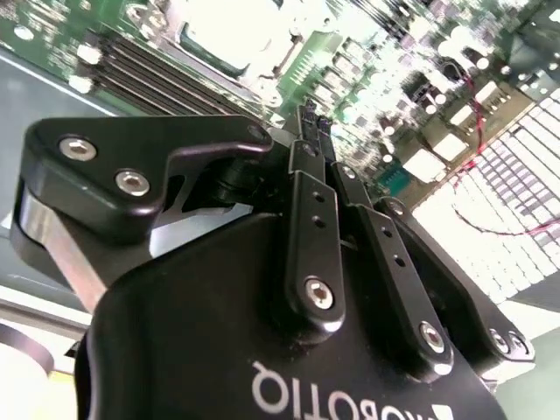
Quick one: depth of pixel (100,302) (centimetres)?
approx. 6.0cm
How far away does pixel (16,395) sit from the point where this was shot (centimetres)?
approx. 27.4cm
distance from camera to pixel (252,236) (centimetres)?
approx. 8.6cm
